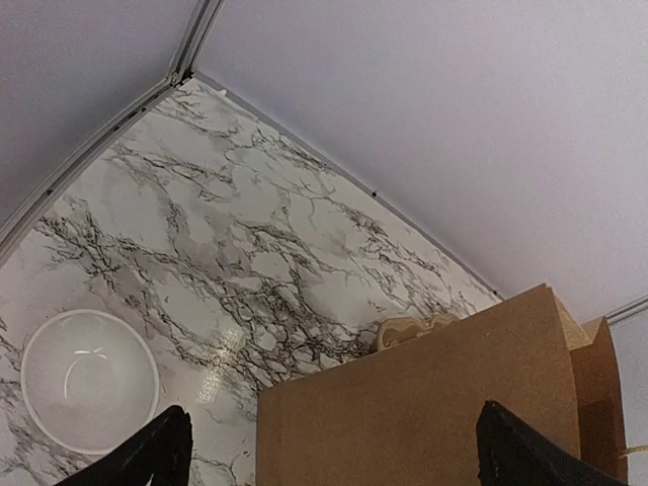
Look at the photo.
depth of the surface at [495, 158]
540 mm

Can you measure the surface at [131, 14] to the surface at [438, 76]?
438 mm

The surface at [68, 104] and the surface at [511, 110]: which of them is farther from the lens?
The surface at [511, 110]

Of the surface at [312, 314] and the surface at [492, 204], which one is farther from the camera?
The surface at [492, 204]

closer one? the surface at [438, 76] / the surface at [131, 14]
The surface at [131, 14]

